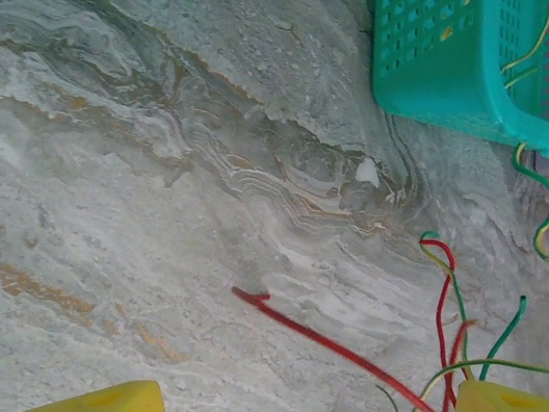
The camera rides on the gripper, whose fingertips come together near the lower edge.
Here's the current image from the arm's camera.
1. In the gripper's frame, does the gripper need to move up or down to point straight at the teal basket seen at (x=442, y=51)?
It's up.
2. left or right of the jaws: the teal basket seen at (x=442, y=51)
Going by the photo, right.
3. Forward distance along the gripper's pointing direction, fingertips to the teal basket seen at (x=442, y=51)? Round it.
Roughly 0.15 m ahead of the tips.
